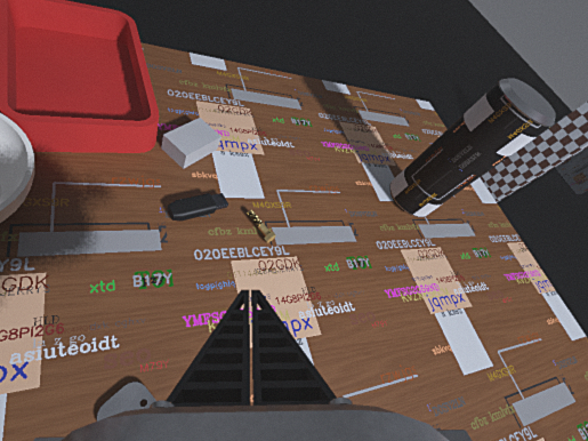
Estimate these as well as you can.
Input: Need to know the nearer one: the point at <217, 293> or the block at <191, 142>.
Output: The point at <217, 293>.
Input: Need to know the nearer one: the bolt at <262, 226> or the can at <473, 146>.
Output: The bolt.
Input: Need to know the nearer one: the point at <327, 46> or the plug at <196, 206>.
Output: The plug at <196, 206>.
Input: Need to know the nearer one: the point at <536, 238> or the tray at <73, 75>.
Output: The tray at <73, 75>.
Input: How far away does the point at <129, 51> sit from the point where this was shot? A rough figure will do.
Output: 30 centimeters.
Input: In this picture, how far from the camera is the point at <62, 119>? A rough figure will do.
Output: 20 centimeters.
